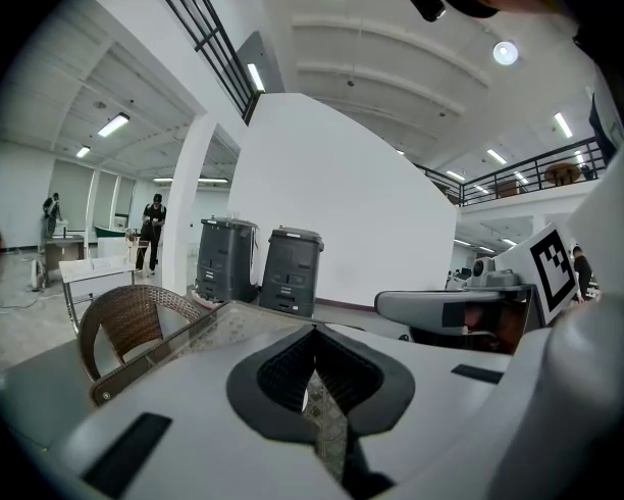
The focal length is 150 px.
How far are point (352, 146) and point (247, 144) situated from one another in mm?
1693

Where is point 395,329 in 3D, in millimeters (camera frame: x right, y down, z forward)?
(1046, 998, 1679)

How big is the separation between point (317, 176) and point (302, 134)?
77.6 centimetres

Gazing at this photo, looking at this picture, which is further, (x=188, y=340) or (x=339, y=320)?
(x=339, y=320)

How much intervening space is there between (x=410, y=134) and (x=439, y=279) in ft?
19.376

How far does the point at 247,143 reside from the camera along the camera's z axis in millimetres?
2137

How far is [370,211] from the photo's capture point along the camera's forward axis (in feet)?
7.042

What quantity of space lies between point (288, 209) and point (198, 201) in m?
4.142

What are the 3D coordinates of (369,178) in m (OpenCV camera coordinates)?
(0.863, -1.081, 2.110)

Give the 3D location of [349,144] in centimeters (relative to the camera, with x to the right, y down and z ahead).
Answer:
(57.6, -164.0, 208.2)

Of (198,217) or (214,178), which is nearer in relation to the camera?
(214,178)

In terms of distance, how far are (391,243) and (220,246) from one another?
7.382ft

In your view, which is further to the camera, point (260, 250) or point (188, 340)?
point (260, 250)

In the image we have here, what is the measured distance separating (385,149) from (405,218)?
116.1 cm

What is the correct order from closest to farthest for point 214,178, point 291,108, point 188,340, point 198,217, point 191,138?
point 188,340, point 191,138, point 291,108, point 214,178, point 198,217

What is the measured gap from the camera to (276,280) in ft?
4.870

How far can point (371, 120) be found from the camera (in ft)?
15.065

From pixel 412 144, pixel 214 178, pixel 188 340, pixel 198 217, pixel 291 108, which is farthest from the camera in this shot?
pixel 412 144

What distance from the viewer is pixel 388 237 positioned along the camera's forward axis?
7.114ft

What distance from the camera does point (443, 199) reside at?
2090 mm

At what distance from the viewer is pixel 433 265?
2.195 metres

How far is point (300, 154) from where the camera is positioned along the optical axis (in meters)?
2.112

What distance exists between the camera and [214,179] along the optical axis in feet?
11.847
